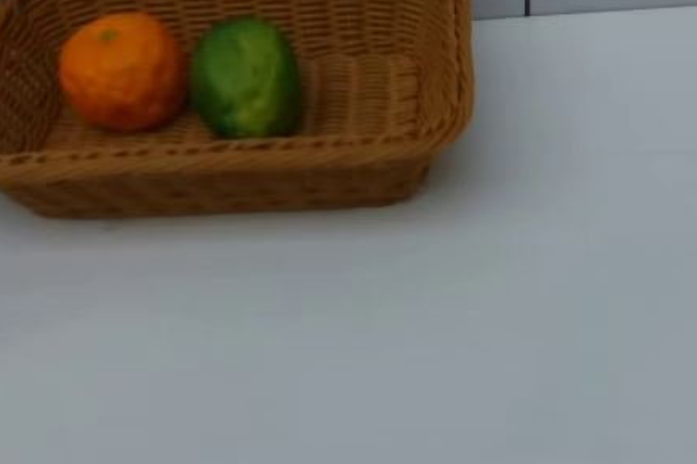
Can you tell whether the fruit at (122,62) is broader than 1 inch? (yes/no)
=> yes
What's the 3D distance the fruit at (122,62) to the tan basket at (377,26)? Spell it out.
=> six inches
